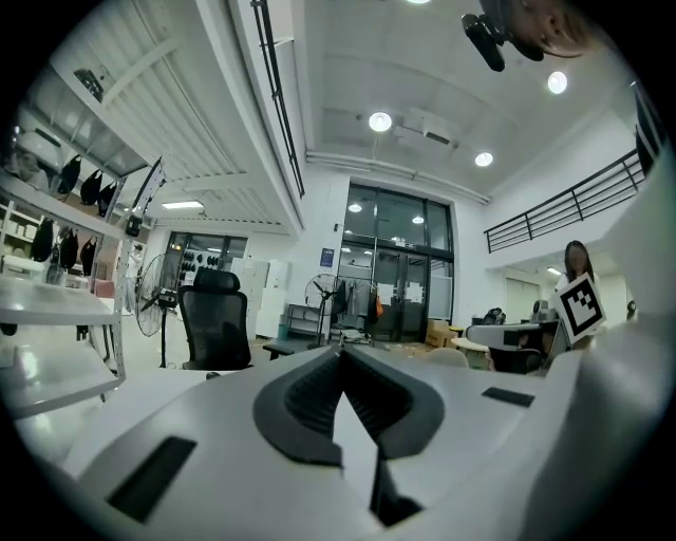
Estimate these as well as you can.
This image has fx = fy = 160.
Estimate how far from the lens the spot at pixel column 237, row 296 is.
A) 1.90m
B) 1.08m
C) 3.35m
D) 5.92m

B

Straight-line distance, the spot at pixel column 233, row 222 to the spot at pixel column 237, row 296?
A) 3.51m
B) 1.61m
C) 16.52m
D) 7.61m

A

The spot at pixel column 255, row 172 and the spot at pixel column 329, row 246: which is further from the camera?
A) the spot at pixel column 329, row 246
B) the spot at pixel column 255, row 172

A

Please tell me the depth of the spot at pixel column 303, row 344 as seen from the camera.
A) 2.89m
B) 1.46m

A

